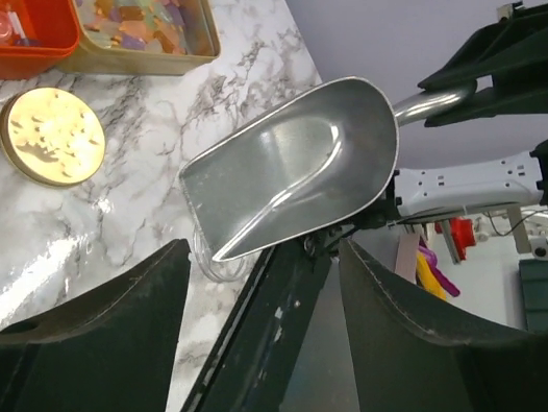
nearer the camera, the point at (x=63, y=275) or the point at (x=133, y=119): the point at (x=63, y=275)
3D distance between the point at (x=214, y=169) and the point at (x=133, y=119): 269 millimeters
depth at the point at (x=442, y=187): 587 millimeters
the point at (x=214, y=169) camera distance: 186 millimeters
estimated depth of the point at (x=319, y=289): 674 millimeters
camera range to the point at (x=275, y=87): 669 millimeters
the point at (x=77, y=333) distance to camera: 67 millimeters
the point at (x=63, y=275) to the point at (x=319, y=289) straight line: 427 millimeters
